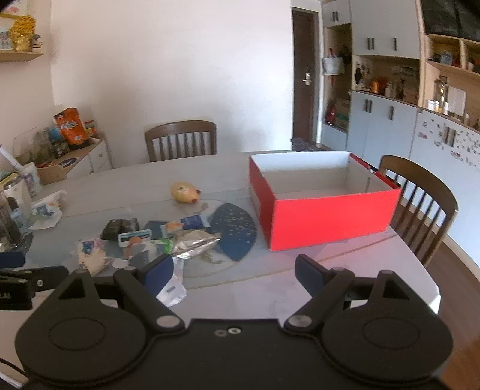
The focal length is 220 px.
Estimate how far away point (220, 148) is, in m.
1.491
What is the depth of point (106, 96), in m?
1.121
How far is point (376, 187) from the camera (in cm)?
43.8
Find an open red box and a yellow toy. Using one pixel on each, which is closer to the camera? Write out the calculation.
Open red box: pixel (321, 219), depth: about 36.6 cm
Yellow toy: pixel (184, 193), depth: about 51.7 cm
Compare the depths: 36.6 < 51.7
Closer: open red box
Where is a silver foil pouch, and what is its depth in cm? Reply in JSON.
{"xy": [195, 244], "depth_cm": 35.9}
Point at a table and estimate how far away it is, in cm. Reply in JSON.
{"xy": [272, 287], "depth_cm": 32.8}
